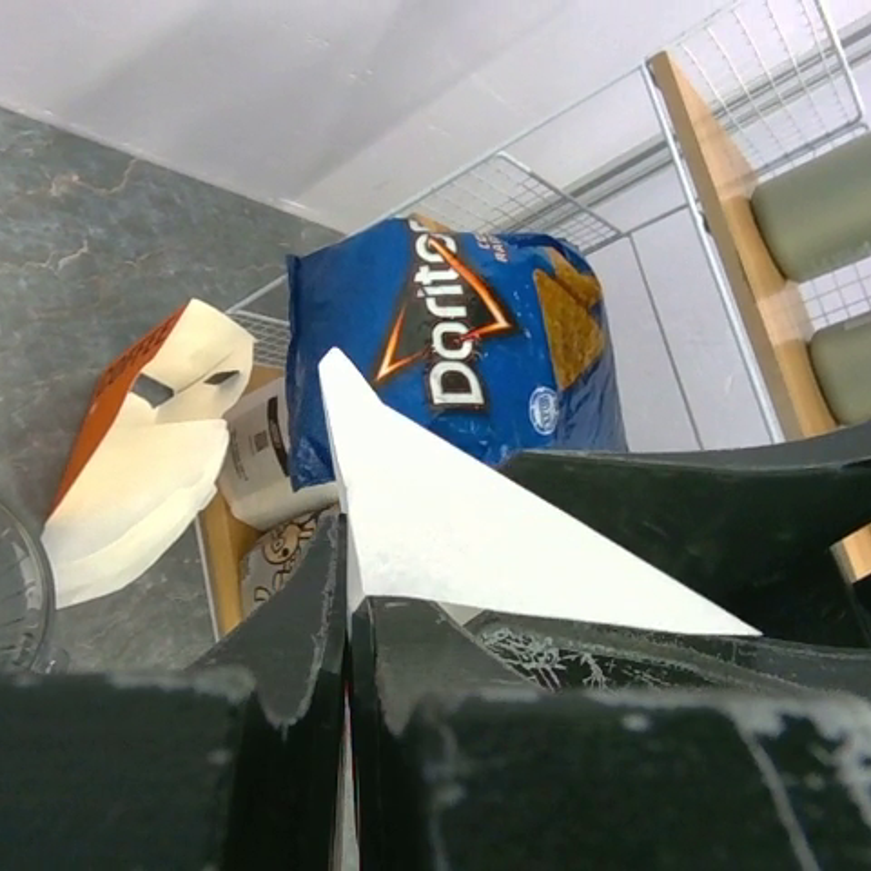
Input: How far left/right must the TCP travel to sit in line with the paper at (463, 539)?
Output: right by 2.1 centimeters
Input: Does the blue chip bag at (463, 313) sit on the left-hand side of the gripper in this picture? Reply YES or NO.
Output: NO
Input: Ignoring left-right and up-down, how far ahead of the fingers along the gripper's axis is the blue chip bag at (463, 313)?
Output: approx. 27.0 centimeters
